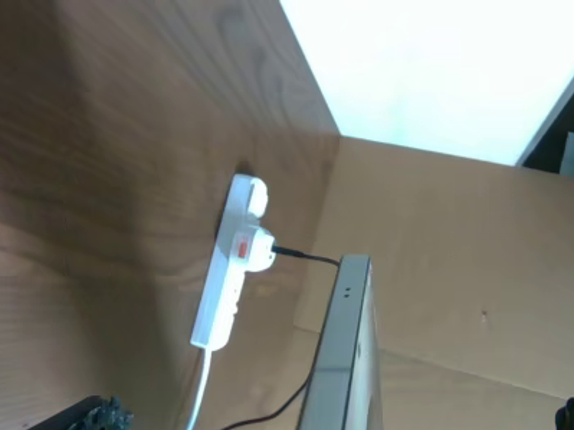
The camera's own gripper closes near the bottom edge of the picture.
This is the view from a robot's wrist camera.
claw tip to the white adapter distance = 435 millimeters
